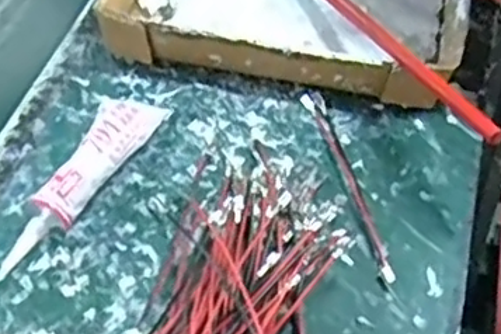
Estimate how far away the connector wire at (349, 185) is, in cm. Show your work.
Endpoints: (308, 94), (394, 283)
Real size ≈ 12.1 cm
Apparent size = √((394 − 308)² + (283 − 94)²) = 208 px
Focal length ≈ 780 px
Depth = focal length × real size ÷ apparent size = 780 × 12.1 ÷ 208 = 45.4 cm
